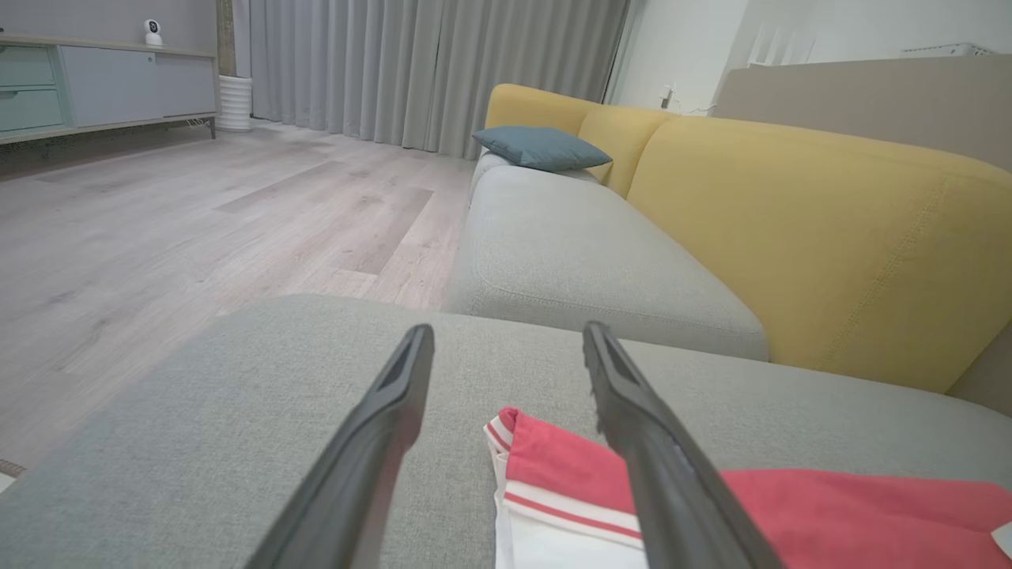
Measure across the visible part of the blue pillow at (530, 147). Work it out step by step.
Physical size ≈ 54.7 cm
Endpoints: (483, 145), (604, 152)
Apparent size = √((604 − 483)² + (152 − 145)²) = 121 px
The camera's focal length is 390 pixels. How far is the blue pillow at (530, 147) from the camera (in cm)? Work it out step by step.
Distance from the camera = focal length × physical size / apparent size = 390 × 54.7 / 121 = 176.3 cm
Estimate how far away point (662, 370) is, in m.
0.410
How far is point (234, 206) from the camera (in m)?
1.531
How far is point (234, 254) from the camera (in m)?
1.203
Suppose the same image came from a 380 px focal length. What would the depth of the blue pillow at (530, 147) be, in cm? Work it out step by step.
Distance from the camera = focal length × physical size / apparent size = 380 × 54.7 / 121 = 171.8 cm
